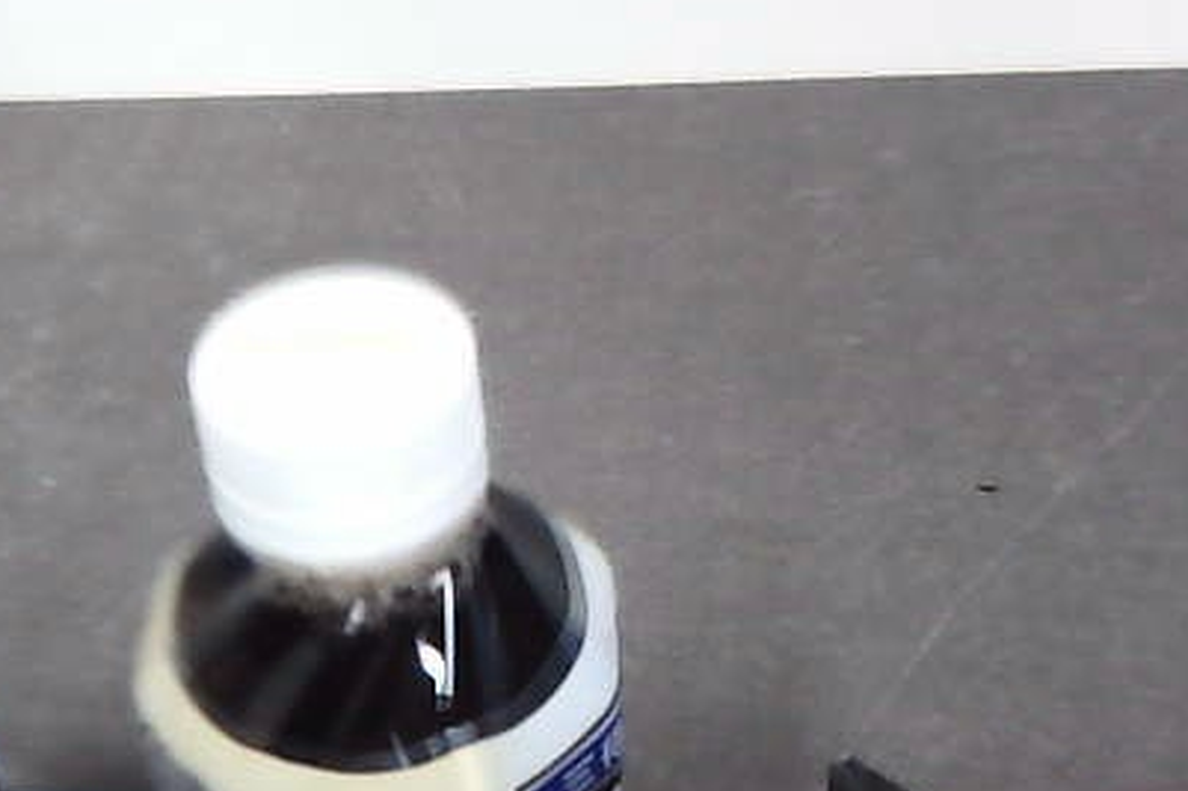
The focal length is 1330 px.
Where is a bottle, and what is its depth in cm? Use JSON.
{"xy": [377, 665], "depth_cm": 14.4}
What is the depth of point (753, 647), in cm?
37.0
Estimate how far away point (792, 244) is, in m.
0.52
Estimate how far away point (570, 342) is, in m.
0.48
